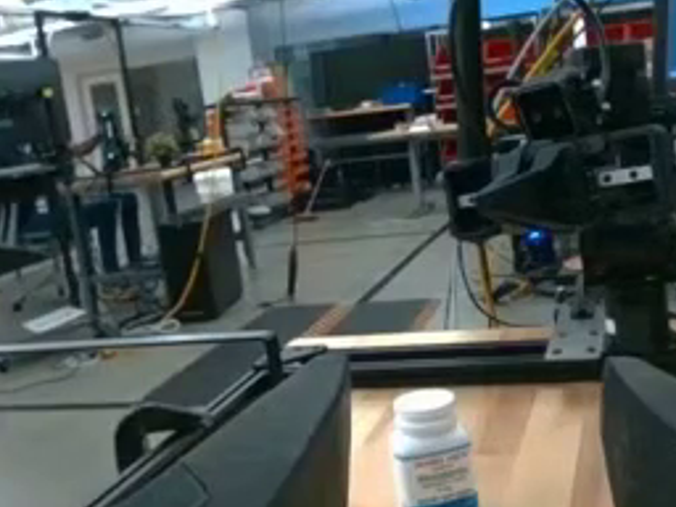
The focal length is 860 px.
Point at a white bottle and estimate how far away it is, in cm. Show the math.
Position in the image: (431, 442)
Edges: (393, 466), (472, 456)
Apparent size = √((472 - 393)² + (466 - 456)²) = 80 px
Actual size ≈ 4.6 cm
Distance = focal length · actual size / apparent size = 860 · 4.6 / 80 = 49.4 cm
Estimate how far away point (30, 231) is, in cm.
397.8
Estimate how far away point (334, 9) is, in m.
4.98
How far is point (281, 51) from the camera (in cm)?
488.6
